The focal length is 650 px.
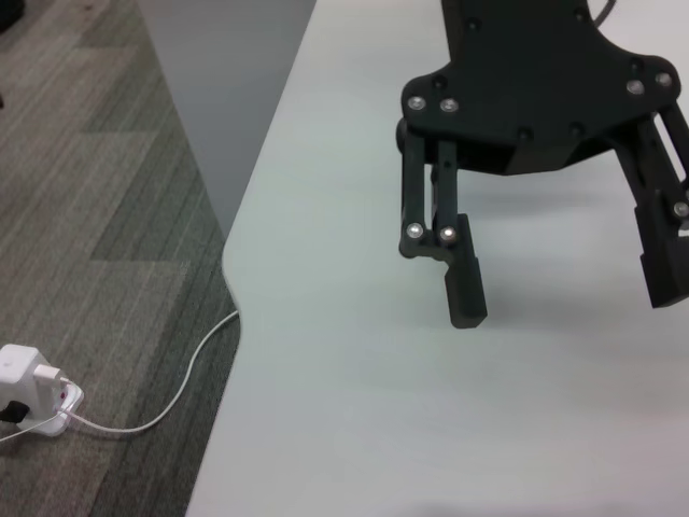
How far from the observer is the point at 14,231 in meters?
1.644

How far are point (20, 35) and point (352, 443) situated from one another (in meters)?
2.682

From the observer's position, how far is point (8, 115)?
2050 mm

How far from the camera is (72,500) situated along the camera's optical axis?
111.1 cm

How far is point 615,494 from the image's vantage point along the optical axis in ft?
0.766

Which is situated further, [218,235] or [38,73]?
[38,73]

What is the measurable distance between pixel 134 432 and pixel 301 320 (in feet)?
3.273

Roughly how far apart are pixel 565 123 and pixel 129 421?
1158 mm

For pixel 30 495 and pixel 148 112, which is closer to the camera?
pixel 30 495

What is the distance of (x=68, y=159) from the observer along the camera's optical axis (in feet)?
6.014

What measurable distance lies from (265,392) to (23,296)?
138.3 cm

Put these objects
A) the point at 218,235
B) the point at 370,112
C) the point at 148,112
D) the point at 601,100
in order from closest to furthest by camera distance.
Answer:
the point at 601,100
the point at 370,112
the point at 218,235
the point at 148,112

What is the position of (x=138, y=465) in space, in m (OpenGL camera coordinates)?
(-0.370, -0.357, -1.141)

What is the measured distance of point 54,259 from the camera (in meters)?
1.548

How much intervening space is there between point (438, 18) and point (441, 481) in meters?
0.361

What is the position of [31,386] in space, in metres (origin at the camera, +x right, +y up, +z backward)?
(-0.545, -0.214, -1.122)

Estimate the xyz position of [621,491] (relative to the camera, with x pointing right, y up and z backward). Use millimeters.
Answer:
(96, -82, -234)

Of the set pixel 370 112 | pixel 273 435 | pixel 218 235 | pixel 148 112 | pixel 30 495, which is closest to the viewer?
pixel 273 435

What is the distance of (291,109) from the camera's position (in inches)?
16.91

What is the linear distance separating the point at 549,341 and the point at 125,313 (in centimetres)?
125.4

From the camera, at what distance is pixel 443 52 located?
1.497 feet

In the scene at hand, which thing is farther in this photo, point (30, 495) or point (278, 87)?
point (30, 495)

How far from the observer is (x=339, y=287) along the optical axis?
31.7 cm
